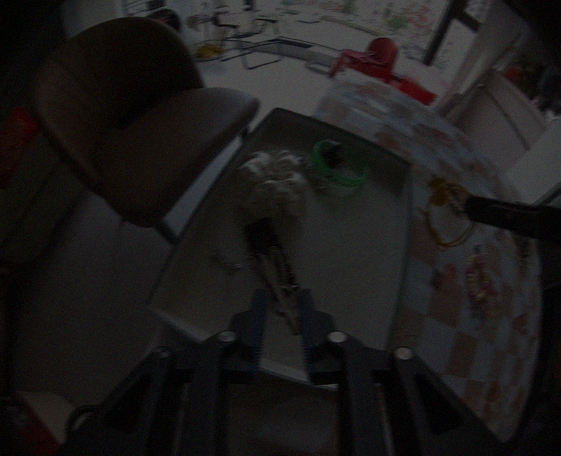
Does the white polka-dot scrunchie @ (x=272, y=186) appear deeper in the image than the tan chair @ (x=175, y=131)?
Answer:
no
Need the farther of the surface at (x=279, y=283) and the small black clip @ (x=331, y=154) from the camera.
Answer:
The small black clip @ (x=331, y=154), by depth.
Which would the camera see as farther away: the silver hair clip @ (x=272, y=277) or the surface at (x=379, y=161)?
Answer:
The surface at (x=379, y=161) is more distant.
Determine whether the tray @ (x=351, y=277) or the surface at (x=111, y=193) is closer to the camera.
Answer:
Going with the tray @ (x=351, y=277).
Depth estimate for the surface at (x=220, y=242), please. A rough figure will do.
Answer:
0.21 m, roughly.
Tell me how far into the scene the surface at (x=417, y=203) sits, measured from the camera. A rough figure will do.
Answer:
Somewhere near 0.27 m.
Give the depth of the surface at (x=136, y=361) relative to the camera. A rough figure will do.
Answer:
Roughly 0.60 m.
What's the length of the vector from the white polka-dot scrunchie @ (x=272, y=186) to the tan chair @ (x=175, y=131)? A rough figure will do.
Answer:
roughly 0.43 m
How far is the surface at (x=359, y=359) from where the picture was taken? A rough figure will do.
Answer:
0.07 m, roughly.
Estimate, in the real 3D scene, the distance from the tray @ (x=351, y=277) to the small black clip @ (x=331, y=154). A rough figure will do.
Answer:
About 0.15 m, straight-line.
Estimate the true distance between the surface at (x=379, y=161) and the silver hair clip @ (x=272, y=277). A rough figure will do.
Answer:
approx 0.25 m
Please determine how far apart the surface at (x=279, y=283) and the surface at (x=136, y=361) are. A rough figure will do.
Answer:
It comes to 0.85 m.
